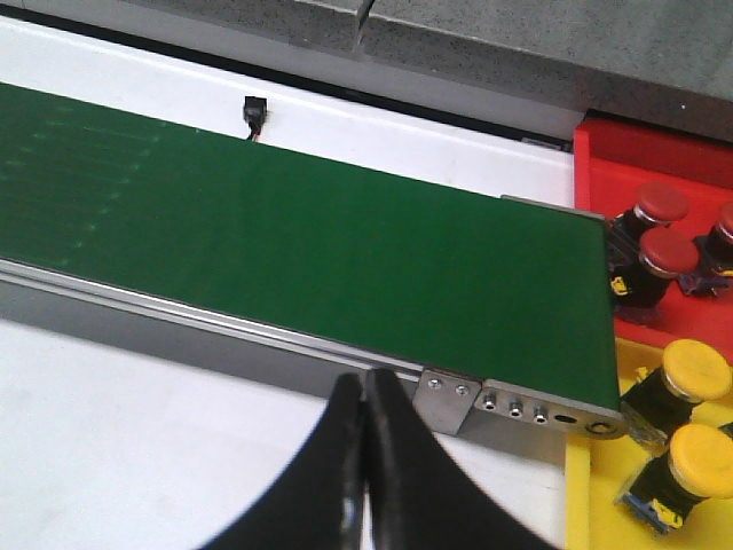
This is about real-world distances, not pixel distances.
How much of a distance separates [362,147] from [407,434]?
464 millimetres

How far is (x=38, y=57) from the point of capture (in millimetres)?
567

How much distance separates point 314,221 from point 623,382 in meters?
0.240

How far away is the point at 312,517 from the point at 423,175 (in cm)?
46.5

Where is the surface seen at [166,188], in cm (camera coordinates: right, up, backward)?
(-13.0, 4.8, -37.4)

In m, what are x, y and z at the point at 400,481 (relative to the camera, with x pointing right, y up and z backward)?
(0.005, -0.029, -0.074)

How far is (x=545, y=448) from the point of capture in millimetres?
360

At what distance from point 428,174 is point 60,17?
1.408 feet

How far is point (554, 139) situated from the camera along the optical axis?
561 millimetres

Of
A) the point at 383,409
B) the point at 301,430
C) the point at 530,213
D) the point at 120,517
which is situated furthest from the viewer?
the point at 530,213

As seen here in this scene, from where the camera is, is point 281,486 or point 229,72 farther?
point 229,72

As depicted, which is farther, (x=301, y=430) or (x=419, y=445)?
(x=301, y=430)

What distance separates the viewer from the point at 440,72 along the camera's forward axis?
0.521m

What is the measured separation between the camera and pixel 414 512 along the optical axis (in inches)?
2.63

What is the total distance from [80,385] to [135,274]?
0.289 ft

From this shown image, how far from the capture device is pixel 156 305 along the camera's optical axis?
322mm

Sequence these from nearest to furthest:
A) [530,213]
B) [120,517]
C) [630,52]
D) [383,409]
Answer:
[383,409]
[120,517]
[530,213]
[630,52]

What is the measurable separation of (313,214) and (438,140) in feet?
0.731

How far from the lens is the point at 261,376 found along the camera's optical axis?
364 mm

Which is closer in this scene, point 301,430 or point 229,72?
point 301,430

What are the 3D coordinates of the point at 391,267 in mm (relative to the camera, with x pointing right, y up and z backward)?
(18, -4, -352)

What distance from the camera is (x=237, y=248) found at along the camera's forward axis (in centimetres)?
34.9

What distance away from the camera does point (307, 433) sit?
0.352m
